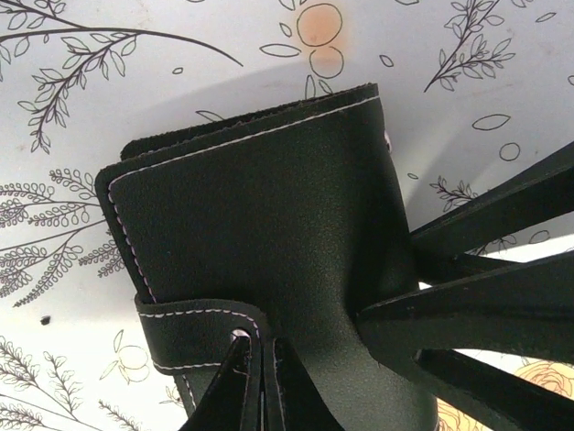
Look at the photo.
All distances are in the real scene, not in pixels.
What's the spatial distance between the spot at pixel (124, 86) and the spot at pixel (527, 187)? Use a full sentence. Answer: Going straight from the spot at pixel (124, 86) to the spot at pixel (527, 187) covers 105 millimetres.
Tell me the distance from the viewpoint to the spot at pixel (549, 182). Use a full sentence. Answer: Along the camera's viewing axis, the spot at pixel (549, 182) is 93 millimetres out.
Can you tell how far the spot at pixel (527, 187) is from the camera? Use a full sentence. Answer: The range from the camera to the spot at pixel (527, 187) is 96 millimetres.
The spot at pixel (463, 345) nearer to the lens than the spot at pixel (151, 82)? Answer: Yes
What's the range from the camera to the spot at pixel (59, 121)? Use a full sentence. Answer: Relative to the camera, the spot at pixel (59, 121) sits at a depth of 106 millimetres.
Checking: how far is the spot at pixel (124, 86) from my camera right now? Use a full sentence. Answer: In this image, the depth of the spot at pixel (124, 86) is roughly 107 millimetres.
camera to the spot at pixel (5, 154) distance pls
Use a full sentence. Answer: Looking through the camera, the spot at pixel (5, 154) is about 106 millimetres away.
